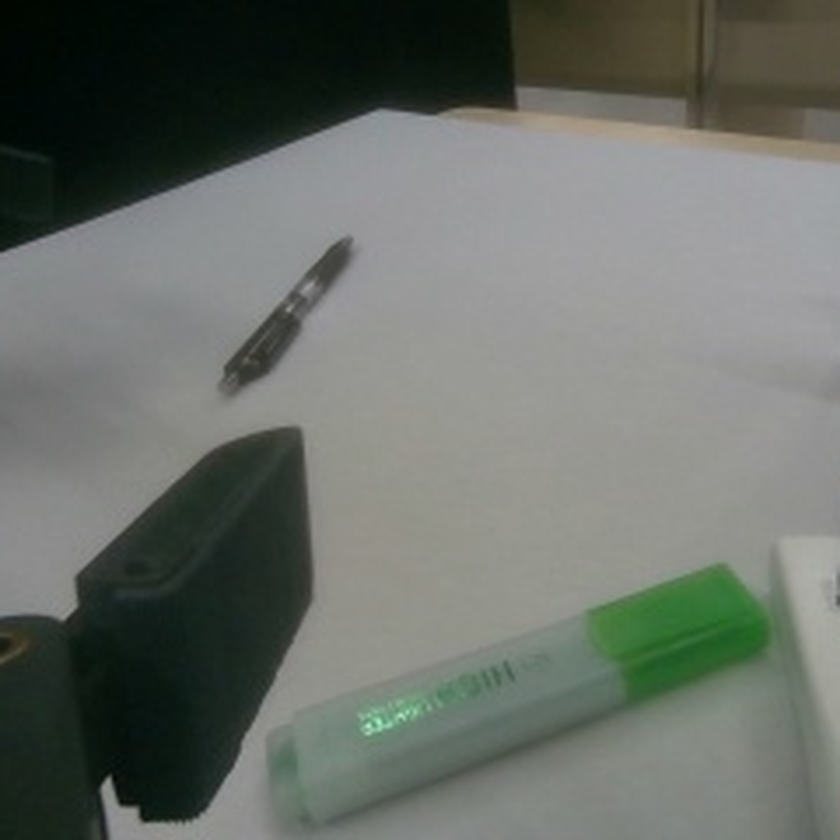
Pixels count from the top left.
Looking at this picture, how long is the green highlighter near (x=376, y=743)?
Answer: 11.9 cm.
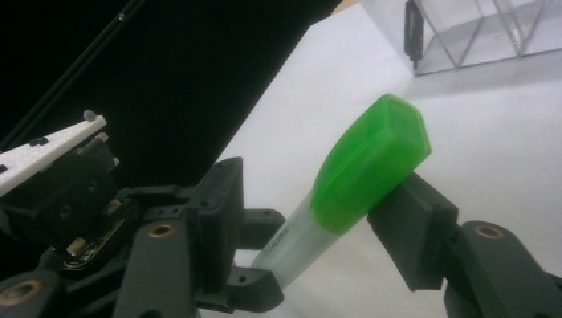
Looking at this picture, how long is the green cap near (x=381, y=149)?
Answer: 4.3 cm.
